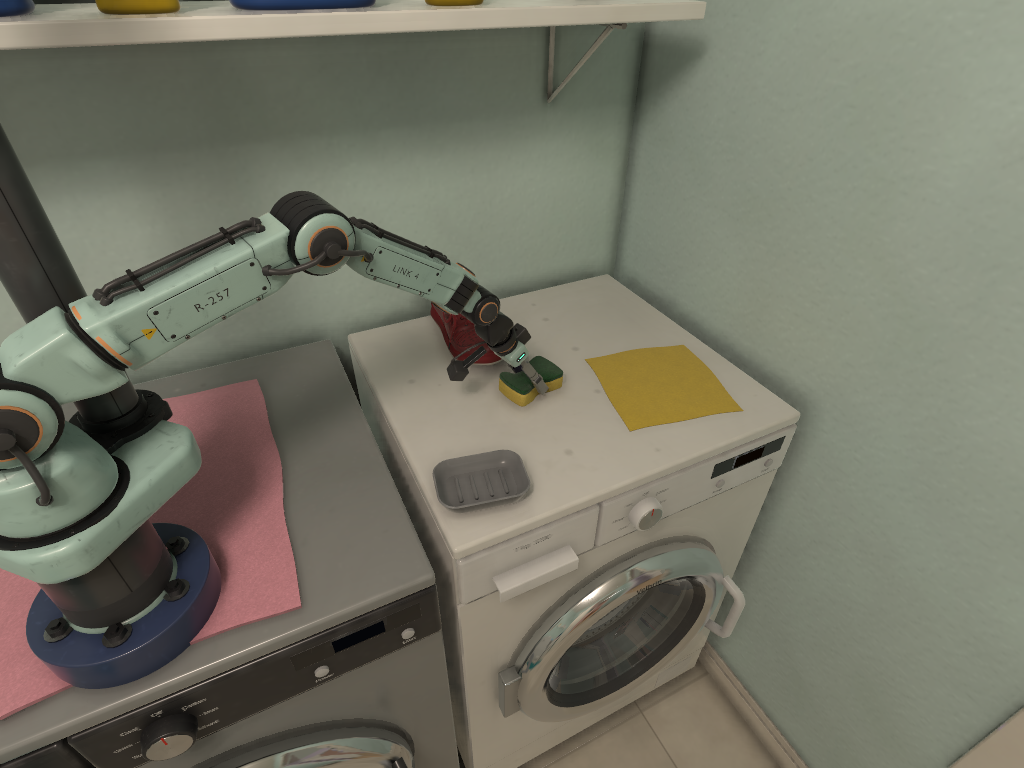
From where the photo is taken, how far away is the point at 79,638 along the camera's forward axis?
1.806 feet

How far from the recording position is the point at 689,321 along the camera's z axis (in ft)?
3.765

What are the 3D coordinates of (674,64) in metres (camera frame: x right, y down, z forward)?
(0.289, -0.568, 1.002)

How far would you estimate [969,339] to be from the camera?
2.279 ft

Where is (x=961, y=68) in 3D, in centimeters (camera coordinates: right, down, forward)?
(50.2, -35.2, 62.9)

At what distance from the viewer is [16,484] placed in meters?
0.444

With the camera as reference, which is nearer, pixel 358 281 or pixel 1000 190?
pixel 1000 190

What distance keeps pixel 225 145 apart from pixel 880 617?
1273mm

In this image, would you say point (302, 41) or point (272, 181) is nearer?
point (302, 41)

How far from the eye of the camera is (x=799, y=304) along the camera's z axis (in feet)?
2.957

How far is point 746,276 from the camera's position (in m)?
0.983

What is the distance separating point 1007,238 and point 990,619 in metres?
0.507

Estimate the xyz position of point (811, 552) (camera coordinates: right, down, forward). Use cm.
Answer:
(54.1, 30.4, 101.8)

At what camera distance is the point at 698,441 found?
84.7cm

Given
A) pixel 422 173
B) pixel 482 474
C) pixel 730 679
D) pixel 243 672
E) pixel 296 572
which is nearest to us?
pixel 243 672

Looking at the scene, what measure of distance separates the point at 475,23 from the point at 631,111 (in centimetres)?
53.0

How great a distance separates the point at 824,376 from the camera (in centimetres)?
89.5

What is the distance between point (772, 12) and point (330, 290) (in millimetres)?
833

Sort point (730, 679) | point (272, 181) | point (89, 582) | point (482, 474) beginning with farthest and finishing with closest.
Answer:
point (730, 679) → point (272, 181) → point (482, 474) → point (89, 582)

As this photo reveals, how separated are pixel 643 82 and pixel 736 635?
3.938 ft

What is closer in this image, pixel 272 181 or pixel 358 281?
pixel 272 181

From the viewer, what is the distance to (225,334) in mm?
1006

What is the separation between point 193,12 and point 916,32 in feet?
2.679
